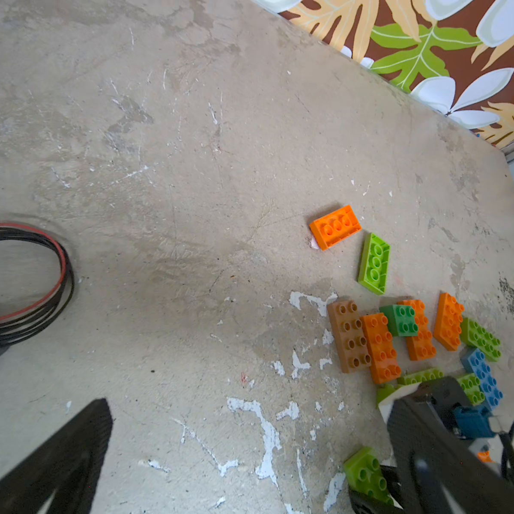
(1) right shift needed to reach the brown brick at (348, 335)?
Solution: yes
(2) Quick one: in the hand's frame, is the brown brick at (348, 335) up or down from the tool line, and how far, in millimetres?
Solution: down by 112 millimeters
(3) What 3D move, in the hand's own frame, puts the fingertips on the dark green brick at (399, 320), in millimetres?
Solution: right by 161 millimeters / down by 118 millimeters / forward by 189 millimeters
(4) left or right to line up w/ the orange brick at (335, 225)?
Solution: right
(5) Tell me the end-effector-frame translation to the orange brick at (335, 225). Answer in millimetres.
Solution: right by 94 millimeters / down by 36 millimeters / forward by 245 millimeters
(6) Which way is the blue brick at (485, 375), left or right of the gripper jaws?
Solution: right
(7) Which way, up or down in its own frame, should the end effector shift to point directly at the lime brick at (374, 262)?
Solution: down
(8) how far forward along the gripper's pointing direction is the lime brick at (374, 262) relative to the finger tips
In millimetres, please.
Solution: around 238 millimeters
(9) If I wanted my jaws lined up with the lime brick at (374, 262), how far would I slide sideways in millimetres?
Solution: right by 143 millimeters
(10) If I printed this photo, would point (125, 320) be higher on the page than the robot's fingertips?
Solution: yes
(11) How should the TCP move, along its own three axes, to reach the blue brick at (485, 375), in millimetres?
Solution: right by 296 millimeters / down by 210 millimeters / forward by 199 millimeters
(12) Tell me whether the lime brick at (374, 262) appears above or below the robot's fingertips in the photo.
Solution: above
